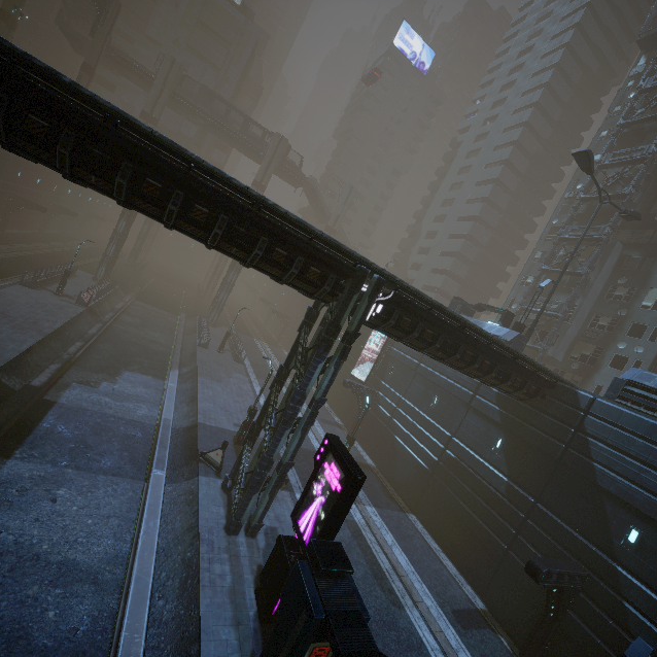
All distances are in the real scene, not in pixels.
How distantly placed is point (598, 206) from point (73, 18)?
60.2 meters

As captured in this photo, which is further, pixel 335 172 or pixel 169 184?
pixel 335 172

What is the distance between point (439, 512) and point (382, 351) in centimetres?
1482

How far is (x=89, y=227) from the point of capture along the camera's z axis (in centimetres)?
7444

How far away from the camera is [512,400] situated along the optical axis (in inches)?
770

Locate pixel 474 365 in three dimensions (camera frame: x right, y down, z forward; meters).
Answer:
(6.79, 1.69, 15.33)

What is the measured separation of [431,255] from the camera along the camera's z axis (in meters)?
54.6

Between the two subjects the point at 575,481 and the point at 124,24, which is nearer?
the point at 575,481

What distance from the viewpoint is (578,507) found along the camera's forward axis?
15.3 metres

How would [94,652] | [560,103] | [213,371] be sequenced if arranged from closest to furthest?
[94,652] → [213,371] → [560,103]

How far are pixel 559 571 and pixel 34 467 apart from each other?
70.0 ft

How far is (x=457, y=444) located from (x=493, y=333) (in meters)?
7.98

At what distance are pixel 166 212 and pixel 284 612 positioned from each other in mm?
11510

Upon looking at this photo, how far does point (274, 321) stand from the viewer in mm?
65377

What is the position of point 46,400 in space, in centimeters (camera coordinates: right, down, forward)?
(-1499, 380, 1755)

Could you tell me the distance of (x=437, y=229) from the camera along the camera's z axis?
184 feet

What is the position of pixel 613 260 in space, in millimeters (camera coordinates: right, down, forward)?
(26444, -6374, 30583)

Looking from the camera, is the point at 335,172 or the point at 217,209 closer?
the point at 217,209

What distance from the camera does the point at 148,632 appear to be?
9.91 m

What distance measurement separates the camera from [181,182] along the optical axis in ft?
30.4

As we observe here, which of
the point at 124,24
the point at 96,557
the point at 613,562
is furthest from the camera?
the point at 124,24

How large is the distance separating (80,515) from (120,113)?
45.1 ft

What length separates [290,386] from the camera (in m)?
15.6
